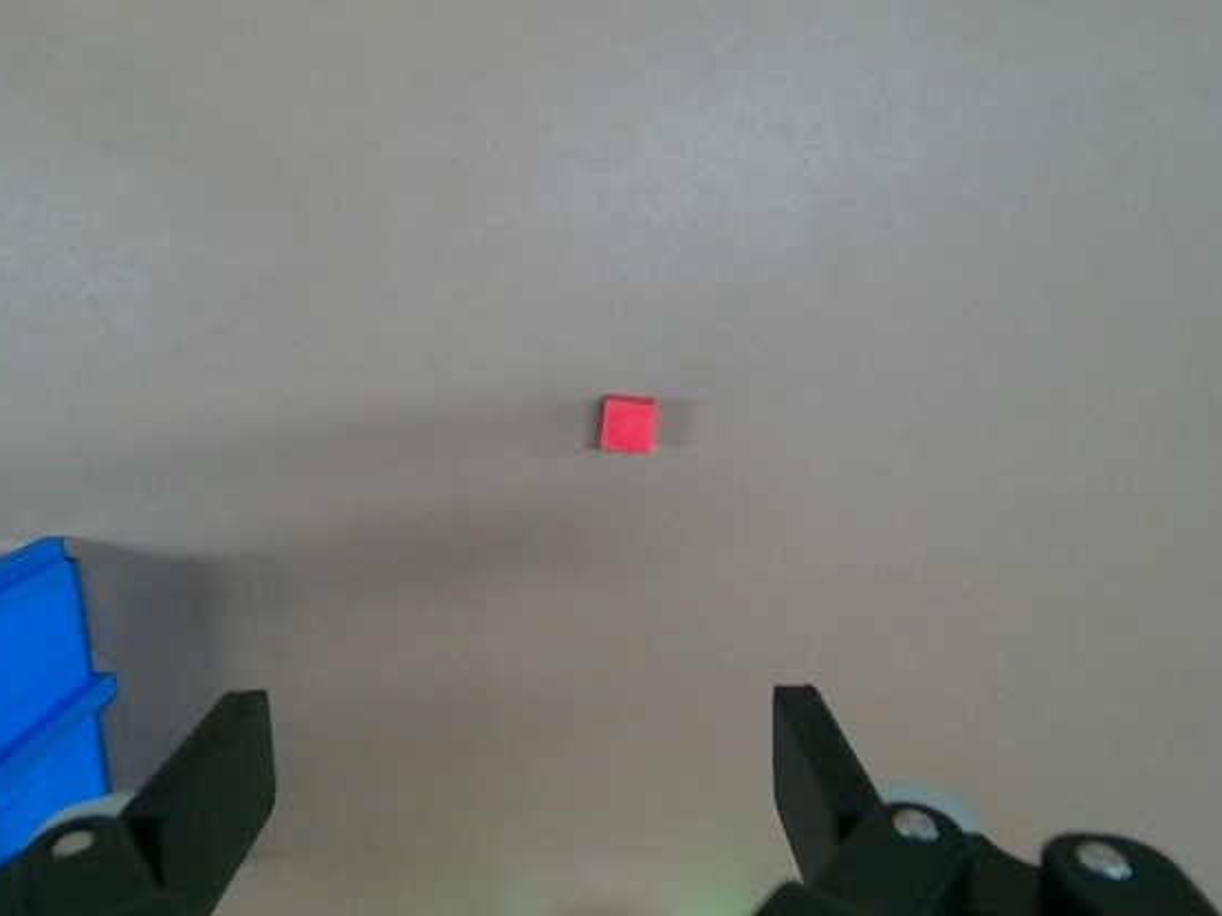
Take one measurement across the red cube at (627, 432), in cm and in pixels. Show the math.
Physical span ~ 3.9 cm
Endpoints: (626, 452), (631, 397)
Apparent span = sqrt((631 - 626)**2 + (452 - 397)**2) = 55 px
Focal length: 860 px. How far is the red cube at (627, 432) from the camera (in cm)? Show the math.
Depth = focal length * physical span / apparent span = 860 * 3.9 / 55 = 61.0 cm
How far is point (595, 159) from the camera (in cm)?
61.3
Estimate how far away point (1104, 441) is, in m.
0.626
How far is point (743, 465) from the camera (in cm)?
64.2
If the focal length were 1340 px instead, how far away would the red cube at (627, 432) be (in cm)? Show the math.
Depth = focal length * physical span / apparent span = 1340 * 3.9 / 55 = 95.0 cm
